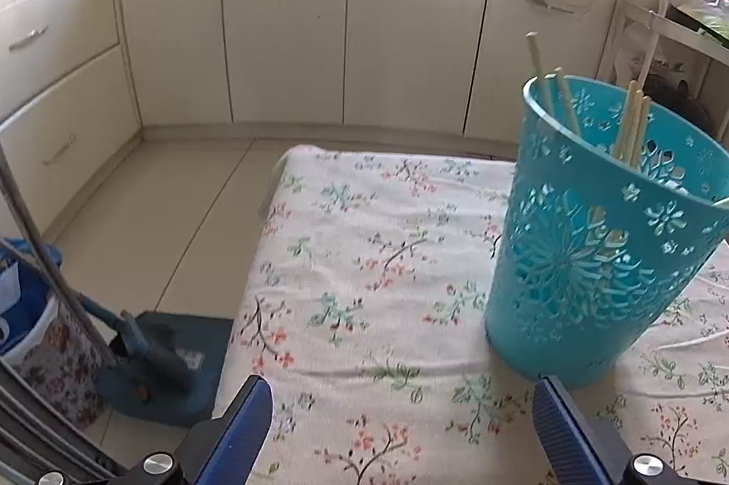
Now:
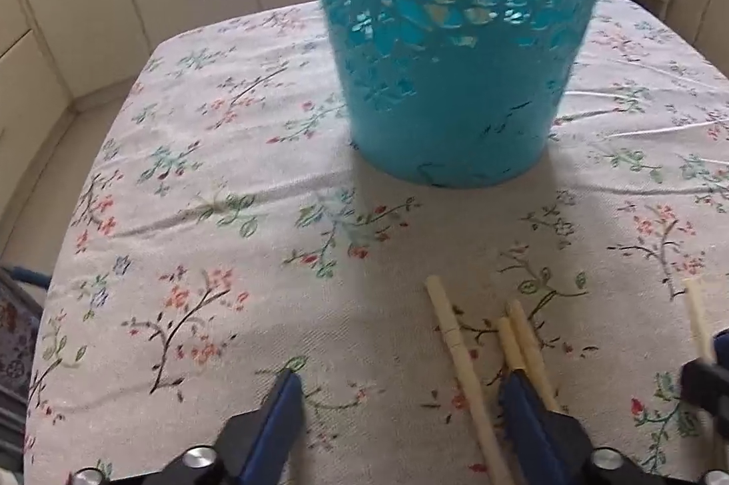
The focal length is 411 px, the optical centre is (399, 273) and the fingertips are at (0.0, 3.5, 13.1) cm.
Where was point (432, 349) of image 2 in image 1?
out of view
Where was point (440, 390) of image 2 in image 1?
out of view
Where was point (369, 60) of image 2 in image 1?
[537, 310]
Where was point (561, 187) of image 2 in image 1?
[619, 392]
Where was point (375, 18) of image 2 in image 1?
[556, 297]
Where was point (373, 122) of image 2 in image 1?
[519, 340]
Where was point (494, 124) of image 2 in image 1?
[596, 361]
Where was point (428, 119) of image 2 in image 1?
[561, 354]
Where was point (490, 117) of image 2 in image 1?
[595, 357]
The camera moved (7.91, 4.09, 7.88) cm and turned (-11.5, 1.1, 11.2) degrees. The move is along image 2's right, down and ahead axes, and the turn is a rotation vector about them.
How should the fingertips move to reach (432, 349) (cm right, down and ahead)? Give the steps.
Same point in image 1: out of view, so can't triangulate
Depth by eye ≈ 13.5 cm
Right of the camera = (x − centre x) × depth / focal length = (432 − 399) × 13.5 / 411 = 1.1 cm
Down from the camera = (y − centre y) × depth / focal length = (349 − 273) × 13.5 / 411 = 2.5 cm
Offset = (right, down, depth) − fingertips = (1.1, 2.5, 13.5) − (0.0, 3.5, 13.1) = (1.1, -1.0, 0.4) cm
Would the fingertips close on that exact spot? maybe
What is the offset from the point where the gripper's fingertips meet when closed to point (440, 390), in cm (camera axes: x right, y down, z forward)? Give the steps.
Same point in image 1: out of view, so can't triangulate
Depth by eye ≈ 12.7 cm
Right of the camera = (x − centre x) × depth / focal length = (440 − 399) × 12.7 / 411 = 1.3 cm
Down from the camera = (y − centre y) × depth / focal length = (390 − 273) × 12.7 / 411 = 3.6 cm
Offset = (right, down, depth) − fingertips = (1.3, 3.6, 12.7) − (0.0, 3.5, 13.1) = (1.3, 0.1, -0.4) cm
Would the fingertips close on that exact spot? yes
